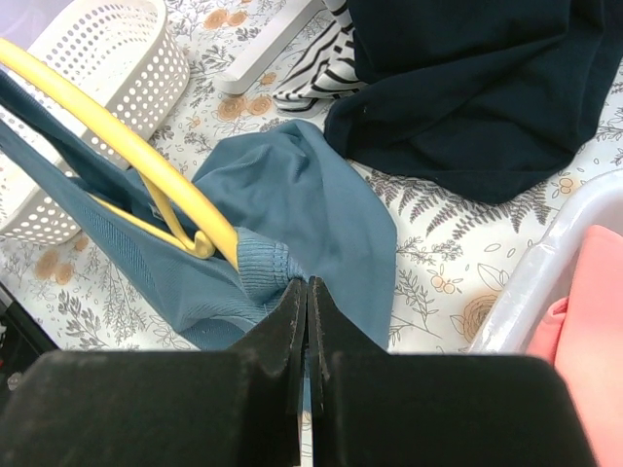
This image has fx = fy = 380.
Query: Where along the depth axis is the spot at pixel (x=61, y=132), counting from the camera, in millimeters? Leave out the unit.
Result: 242
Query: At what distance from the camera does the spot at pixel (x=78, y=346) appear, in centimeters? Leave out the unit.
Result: 41
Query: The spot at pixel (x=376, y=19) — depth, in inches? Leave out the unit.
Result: 11
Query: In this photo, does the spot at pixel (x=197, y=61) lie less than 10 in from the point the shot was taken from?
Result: no
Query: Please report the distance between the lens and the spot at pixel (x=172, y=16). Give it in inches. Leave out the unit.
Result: 23
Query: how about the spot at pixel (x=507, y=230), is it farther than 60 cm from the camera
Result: no
